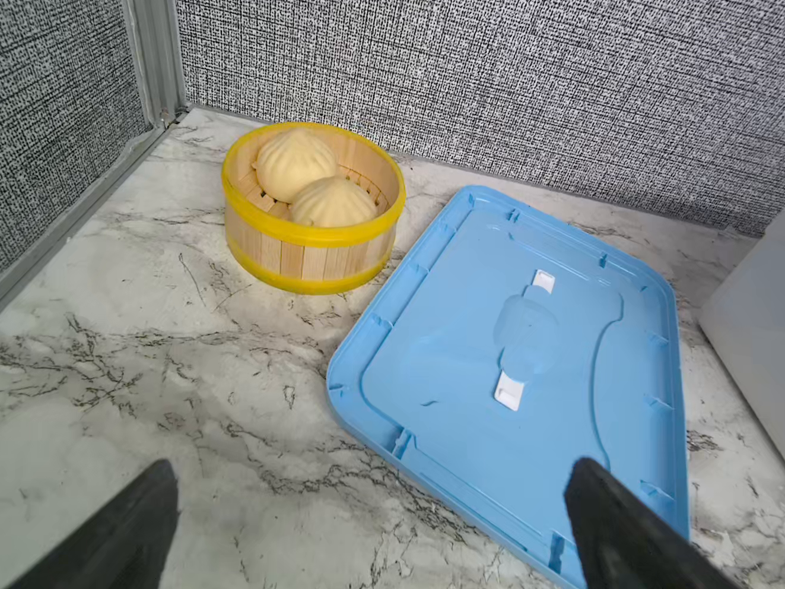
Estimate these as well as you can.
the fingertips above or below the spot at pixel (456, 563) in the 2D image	above
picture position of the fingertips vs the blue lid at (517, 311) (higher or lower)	lower
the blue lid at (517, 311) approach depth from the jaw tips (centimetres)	24.1
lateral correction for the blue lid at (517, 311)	right
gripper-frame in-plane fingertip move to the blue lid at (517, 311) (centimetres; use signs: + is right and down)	[13.8, 11.9]
